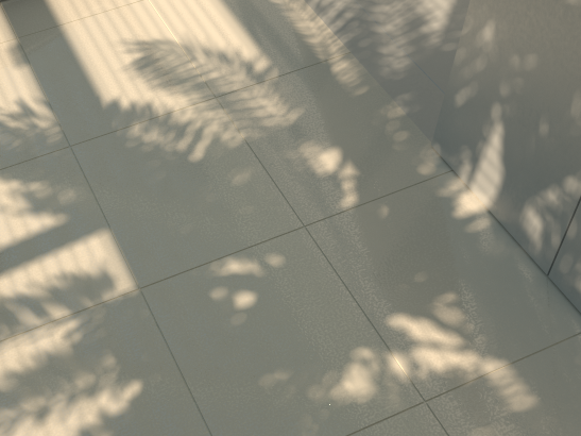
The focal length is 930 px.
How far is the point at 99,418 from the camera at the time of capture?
3.68 metres

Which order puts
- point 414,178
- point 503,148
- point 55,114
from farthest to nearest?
point 55,114, point 414,178, point 503,148

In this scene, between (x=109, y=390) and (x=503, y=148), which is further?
(x=503, y=148)

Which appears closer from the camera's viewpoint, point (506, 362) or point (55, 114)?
point (506, 362)

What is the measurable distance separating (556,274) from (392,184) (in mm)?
955

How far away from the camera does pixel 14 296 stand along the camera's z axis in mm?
4207

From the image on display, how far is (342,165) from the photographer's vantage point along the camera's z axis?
4681 mm

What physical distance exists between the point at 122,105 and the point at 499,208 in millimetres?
2147

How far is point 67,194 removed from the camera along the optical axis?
4682 millimetres

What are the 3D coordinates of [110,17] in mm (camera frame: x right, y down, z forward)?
(-1077, -1187, 5810)

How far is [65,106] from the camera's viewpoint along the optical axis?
5.20 meters

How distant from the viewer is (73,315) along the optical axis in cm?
409

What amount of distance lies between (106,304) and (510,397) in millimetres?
1799

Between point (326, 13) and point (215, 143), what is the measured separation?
128 cm

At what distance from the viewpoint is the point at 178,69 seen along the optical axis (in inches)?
211

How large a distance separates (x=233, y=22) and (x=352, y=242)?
1.97 m

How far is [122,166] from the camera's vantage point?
4806 millimetres

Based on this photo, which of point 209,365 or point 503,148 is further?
point 503,148

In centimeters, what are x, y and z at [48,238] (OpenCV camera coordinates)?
(-115, 10, 446)

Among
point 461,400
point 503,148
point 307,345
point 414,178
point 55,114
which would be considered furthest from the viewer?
point 55,114

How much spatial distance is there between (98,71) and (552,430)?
129 inches

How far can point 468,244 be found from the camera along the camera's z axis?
4222 mm

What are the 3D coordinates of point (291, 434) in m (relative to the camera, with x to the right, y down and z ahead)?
(0.00, 0.84, 3.55)
